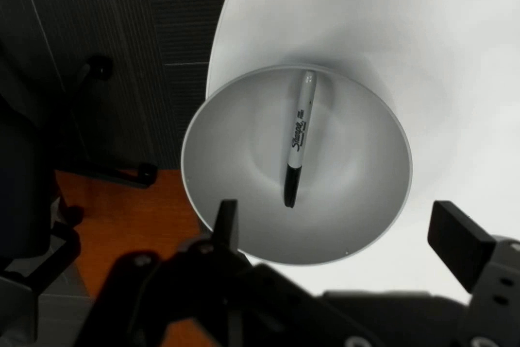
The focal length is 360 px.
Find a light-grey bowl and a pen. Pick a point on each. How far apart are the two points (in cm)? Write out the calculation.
Light-grey bowl: pixel (355, 191), depth ~ 32.9 cm
Pen: pixel (300, 135), depth ~ 29.7 cm
Gap across the image ~ 7.3 cm
Depth gap = 32.9 - 29.7 = 3.2 cm
Total distance = sqrt(gap across the image**2 + depth gap**2) = sqrt(7.3**2 + 3.2**2) = 8.0 cm
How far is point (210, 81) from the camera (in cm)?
31.4
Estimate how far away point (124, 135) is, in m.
1.142
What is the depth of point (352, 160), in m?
0.326
